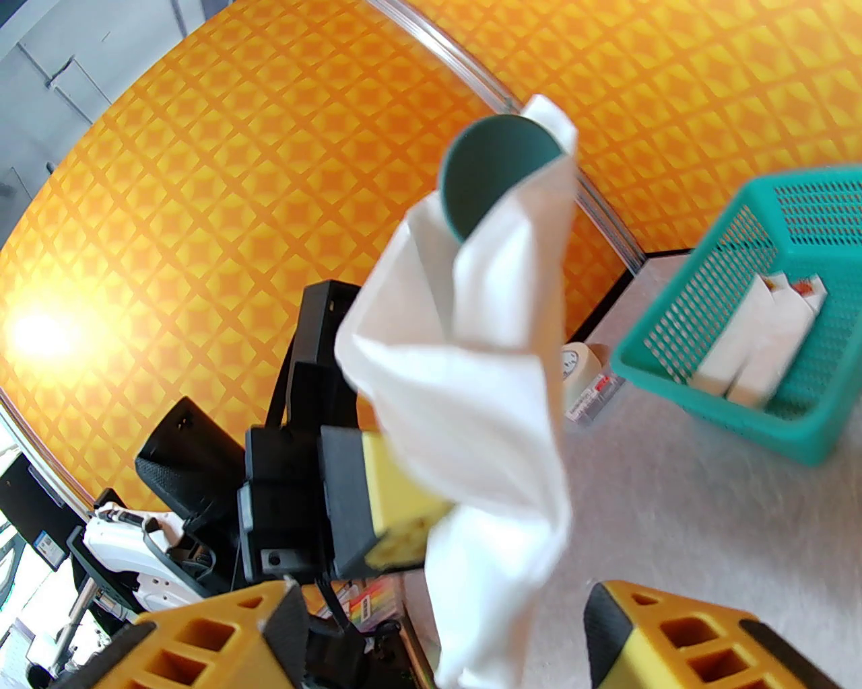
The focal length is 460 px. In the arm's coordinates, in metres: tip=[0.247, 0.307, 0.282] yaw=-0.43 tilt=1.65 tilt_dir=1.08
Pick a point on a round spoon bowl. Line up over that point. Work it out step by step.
Round spoon bowl: at (498, 167)
Where the gripper would land: below the image
Gap right in the image ≈ 0.073 m
Gap up in the image ≈ 0.079 m
Image right, in the arm's axes = (cos(yaw), sin(yaw)) = (cos(-0.43), sin(-0.43)) = (0.909, -0.417)
Image up, in the arm's axes = (-sin(yaw), cos(yaw)) = (0.417, 0.909)
Move = gap right · image right + gap up · image up = 0.073 · (0.909, -0.417) + 0.079 · (0.417, 0.909) = (0.099, 0.041) m
New position = tip + move = (0.247, 0.307) + (0.099, 0.041) = (0.346, 0.348) m
Distance to move = √(0.099² + 0.041²) = 0.107 m
Lined up before moving (within 0.02 m)? 0.107 ≥ 0.02, so no
